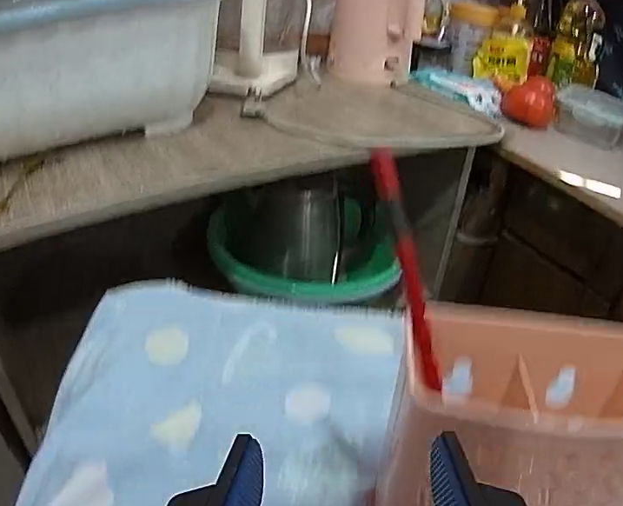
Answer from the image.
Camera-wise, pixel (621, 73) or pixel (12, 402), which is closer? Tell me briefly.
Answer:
Pixel (12, 402) sits closer.
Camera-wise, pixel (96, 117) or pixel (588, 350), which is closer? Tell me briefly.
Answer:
Pixel (588, 350) sits closer.
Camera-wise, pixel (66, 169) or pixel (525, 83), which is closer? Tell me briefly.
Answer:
Pixel (66, 169) sits closer.
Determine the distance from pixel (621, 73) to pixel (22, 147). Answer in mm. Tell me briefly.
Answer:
Somewhere around 1325 millimetres.
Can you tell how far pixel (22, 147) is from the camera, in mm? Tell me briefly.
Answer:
That's 529 millimetres.
